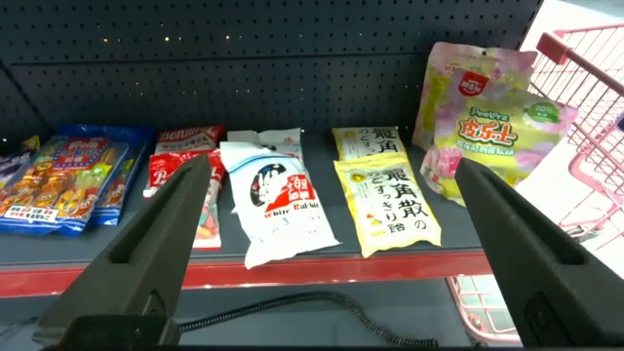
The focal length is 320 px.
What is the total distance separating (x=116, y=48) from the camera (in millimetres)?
513

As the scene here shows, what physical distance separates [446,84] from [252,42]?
31.2 centimetres

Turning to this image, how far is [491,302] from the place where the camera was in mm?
789

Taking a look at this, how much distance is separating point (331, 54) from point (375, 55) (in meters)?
0.077

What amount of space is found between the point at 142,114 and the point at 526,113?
63.1cm

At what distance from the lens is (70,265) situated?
444 mm

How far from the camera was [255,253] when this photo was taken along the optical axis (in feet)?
1.409

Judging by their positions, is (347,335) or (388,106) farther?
(347,335)

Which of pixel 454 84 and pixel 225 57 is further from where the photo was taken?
pixel 225 57

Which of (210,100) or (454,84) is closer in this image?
(454,84)

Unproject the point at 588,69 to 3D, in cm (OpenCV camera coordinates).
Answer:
(37.8, -15.6, 43.6)

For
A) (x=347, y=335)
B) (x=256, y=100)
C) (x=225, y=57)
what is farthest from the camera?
(x=347, y=335)

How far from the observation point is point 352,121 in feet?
2.089

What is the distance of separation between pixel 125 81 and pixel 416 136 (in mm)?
534

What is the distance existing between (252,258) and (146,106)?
1.207ft

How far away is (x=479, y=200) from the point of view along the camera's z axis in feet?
0.385

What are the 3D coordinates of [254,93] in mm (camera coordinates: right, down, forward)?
(-102, -164, 583)

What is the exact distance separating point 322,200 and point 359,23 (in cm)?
28.8

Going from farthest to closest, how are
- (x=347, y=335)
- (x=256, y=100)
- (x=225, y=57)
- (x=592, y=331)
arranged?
(x=347, y=335) → (x=256, y=100) → (x=225, y=57) → (x=592, y=331)

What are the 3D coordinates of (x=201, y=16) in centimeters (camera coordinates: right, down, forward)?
(-16.8, -25.6, 48.7)

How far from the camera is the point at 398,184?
20.58 inches

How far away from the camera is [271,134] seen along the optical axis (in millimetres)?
604

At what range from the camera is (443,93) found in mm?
486
